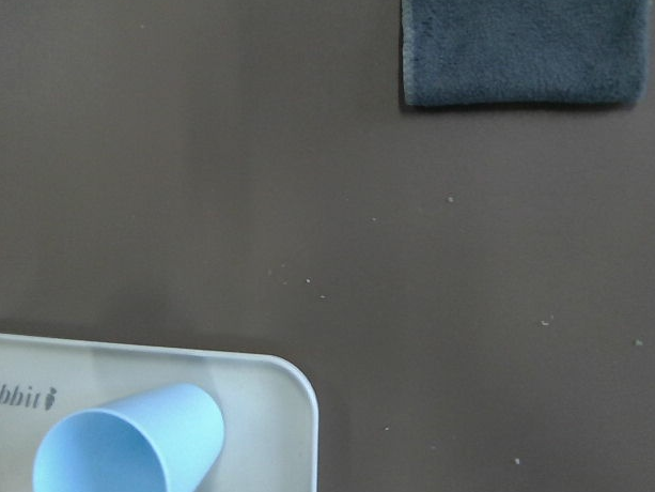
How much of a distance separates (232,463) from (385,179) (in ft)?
0.65

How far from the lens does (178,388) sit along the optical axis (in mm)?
298

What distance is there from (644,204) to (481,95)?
10.2 centimetres

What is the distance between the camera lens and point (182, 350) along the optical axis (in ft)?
1.03

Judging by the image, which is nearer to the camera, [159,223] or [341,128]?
[341,128]

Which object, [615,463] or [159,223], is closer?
[615,463]

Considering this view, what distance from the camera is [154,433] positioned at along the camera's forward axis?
23.8cm

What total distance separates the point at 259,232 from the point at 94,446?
149 millimetres

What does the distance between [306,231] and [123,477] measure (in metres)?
0.17

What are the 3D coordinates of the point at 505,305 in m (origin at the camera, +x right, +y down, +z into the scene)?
(0.098, 0.033, 0.273)

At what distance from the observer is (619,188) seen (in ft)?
0.85

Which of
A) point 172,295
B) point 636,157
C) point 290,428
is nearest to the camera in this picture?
point 636,157

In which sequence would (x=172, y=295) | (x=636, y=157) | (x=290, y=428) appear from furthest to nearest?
(x=172, y=295) → (x=290, y=428) → (x=636, y=157)

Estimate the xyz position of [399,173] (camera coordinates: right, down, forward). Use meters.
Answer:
(0.041, -0.042, 0.286)

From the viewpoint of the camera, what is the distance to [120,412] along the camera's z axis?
0.24m

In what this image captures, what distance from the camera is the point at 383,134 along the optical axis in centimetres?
28.8

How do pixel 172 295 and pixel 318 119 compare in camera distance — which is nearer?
pixel 318 119

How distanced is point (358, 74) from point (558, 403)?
21.6cm

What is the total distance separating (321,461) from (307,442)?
14 mm

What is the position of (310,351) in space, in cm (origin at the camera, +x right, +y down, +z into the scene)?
(-1.0, 6.4, 29.9)

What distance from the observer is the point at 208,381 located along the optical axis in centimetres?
31.3

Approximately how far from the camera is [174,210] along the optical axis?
320 mm

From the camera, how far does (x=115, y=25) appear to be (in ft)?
1.08
